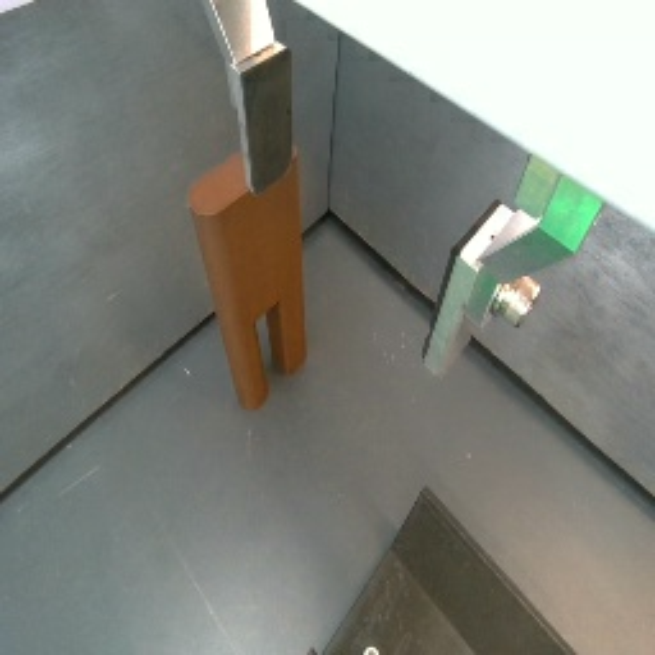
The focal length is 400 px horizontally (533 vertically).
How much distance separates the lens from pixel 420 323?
1.169 feet

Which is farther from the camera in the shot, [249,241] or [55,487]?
[55,487]

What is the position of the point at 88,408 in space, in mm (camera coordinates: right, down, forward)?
(-177, 45, 304)

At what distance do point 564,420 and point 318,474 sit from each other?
7.68 inches

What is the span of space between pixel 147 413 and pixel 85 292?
3.26 inches

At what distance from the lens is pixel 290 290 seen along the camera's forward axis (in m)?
0.275

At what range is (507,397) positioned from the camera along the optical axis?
32.2cm

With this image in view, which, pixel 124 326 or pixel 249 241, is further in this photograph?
pixel 124 326

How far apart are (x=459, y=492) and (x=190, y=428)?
20.4 cm

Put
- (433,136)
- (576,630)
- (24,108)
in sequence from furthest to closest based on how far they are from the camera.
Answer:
(433,136)
(24,108)
(576,630)

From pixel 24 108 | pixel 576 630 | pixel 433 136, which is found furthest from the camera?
pixel 433 136

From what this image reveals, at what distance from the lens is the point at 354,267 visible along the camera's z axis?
38.8 centimetres

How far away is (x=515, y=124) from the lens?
0.229ft

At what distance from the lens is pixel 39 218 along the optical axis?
284 millimetres

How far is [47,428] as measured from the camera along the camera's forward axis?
291mm

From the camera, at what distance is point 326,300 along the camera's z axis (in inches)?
14.52

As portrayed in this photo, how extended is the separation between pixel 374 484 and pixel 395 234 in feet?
0.577

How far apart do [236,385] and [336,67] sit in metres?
0.268

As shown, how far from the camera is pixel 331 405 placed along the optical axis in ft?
1.049

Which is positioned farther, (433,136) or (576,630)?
(433,136)

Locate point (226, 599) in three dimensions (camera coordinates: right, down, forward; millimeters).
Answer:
(-60, 130, 255)

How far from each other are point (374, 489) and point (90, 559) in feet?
0.645

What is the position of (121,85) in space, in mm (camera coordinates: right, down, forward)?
(-154, -143, 308)
